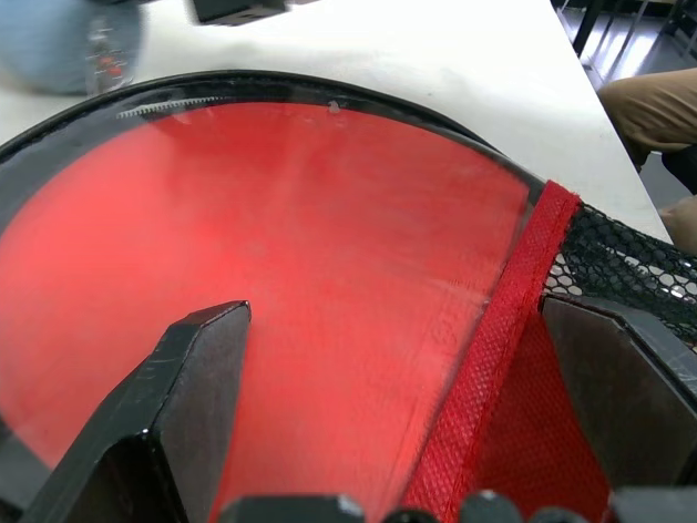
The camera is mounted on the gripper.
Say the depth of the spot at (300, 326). The depth is 11.1 centimeters.
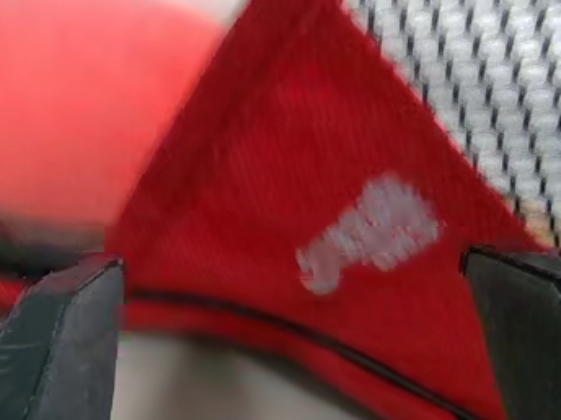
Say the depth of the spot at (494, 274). The depth is 10.0 centimeters.
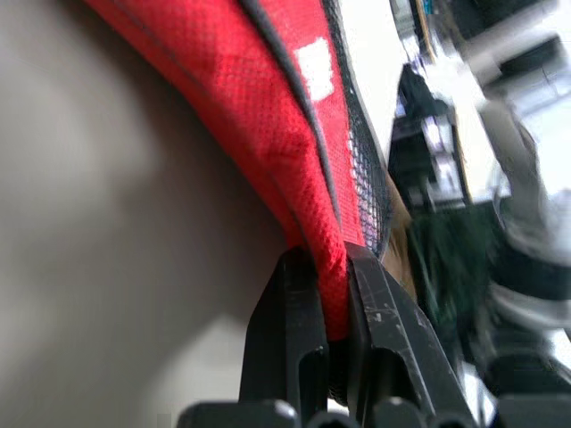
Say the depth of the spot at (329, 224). The depth is 6.9 centimeters.
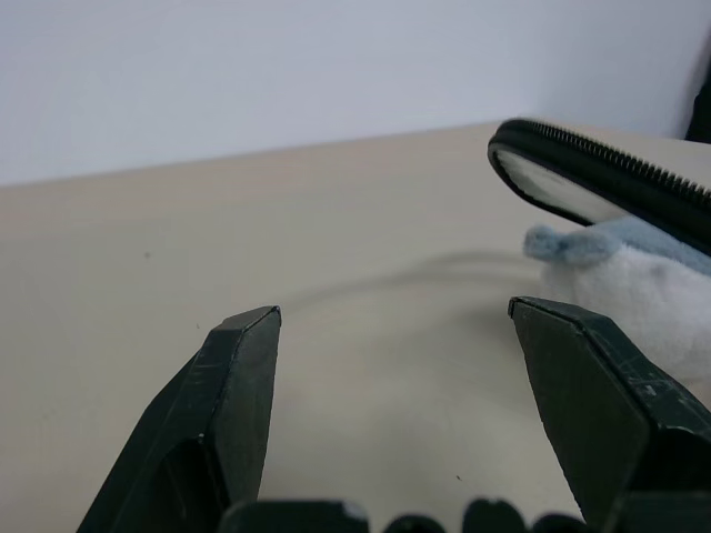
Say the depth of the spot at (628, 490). The depth is 6.4 centimeters.
